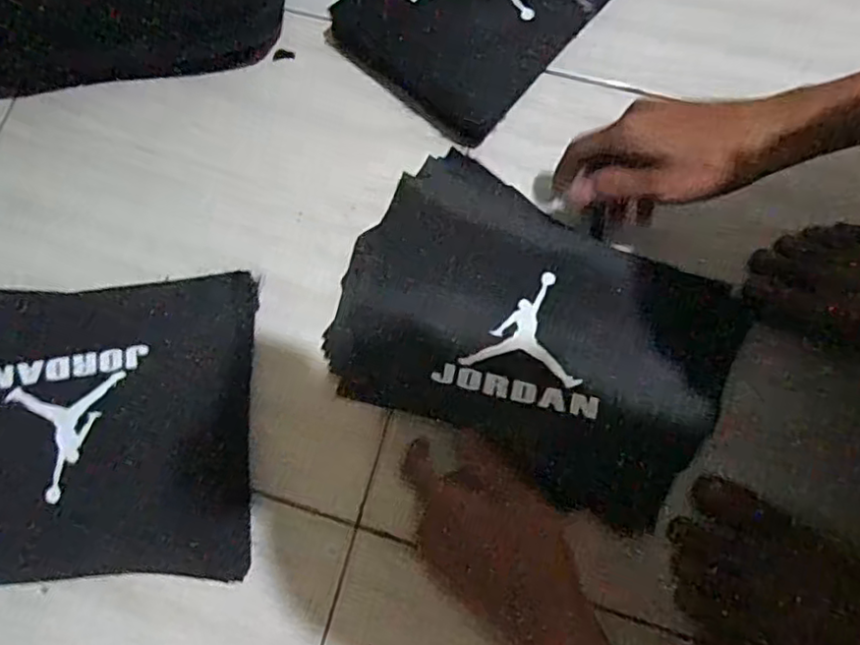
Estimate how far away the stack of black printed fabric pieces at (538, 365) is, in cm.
47.5
